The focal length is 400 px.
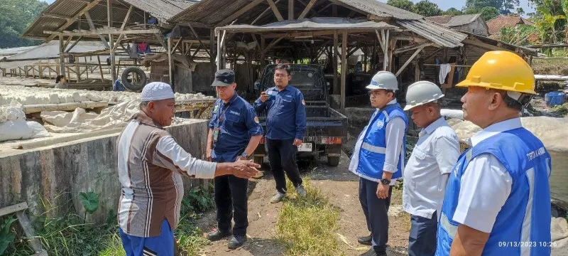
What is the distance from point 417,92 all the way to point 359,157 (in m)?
1.00

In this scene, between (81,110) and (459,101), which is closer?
(81,110)

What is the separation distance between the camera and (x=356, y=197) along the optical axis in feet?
19.5

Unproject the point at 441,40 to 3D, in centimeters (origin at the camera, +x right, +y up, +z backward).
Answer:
(356, 196, -899)

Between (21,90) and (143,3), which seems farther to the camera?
(143,3)

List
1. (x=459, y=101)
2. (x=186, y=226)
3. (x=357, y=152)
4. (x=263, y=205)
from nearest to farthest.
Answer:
1. (x=357, y=152)
2. (x=186, y=226)
3. (x=263, y=205)
4. (x=459, y=101)

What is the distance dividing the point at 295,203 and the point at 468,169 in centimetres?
391

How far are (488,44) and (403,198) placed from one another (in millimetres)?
10565

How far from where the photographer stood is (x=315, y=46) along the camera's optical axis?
55.6 ft

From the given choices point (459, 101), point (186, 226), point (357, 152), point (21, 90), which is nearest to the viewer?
point (357, 152)

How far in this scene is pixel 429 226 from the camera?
281cm

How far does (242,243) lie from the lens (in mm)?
4195

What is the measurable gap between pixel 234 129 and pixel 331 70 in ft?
46.7

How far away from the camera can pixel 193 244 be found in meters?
4.11

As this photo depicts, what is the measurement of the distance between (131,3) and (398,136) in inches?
421

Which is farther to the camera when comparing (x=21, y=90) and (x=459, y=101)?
(x=459, y=101)

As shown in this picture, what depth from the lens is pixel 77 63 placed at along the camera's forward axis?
1469 centimetres

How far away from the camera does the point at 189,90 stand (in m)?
13.1

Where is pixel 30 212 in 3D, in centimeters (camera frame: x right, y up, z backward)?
(-212, -70, -334)

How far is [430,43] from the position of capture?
9500 mm

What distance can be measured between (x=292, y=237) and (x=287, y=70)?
7.66 feet

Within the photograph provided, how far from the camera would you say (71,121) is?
529cm

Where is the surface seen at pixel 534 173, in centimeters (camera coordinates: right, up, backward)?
(93, -17, -149)
